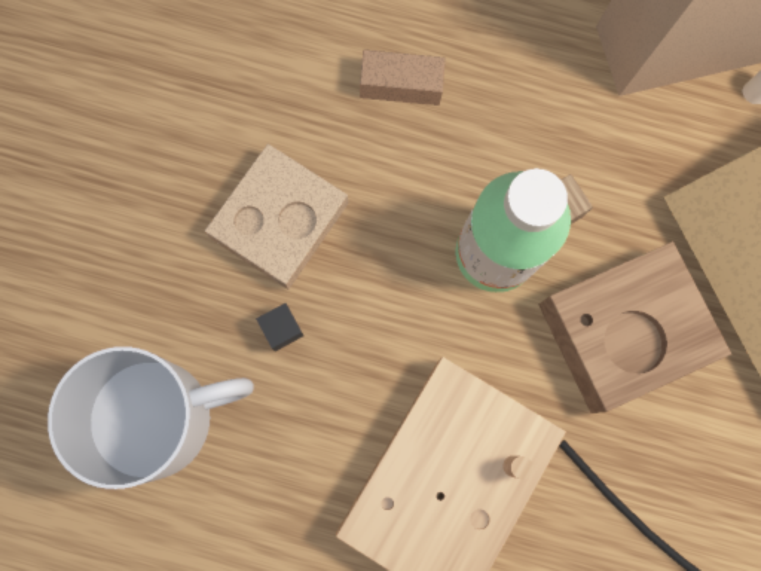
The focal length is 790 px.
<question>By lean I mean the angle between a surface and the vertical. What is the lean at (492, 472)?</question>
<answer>90°</answer>
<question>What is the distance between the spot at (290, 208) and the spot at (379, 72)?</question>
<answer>10.8 centimeters</answer>
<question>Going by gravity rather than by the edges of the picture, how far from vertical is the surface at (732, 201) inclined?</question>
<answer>58°</answer>
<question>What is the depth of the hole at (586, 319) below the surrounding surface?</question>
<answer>1.0 centimeters</answer>
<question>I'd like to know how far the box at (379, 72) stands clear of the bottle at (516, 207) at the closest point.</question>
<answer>8.2 centimeters</answer>
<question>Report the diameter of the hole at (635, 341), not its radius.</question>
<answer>3.9 centimeters</answer>
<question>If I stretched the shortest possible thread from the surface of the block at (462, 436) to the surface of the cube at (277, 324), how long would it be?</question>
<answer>8.2 centimeters</answer>
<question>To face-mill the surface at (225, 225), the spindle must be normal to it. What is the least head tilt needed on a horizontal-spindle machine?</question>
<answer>90°</answer>
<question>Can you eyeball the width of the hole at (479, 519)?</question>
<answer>1.2 centimeters</answer>
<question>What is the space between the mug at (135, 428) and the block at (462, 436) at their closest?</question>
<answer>8.6 centimeters</answer>
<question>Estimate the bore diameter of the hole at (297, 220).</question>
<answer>2.5 centimeters</answer>
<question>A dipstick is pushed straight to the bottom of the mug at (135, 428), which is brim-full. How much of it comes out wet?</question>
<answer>6.2 centimeters</answer>
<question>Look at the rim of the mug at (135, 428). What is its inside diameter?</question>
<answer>7.2 centimeters</answer>
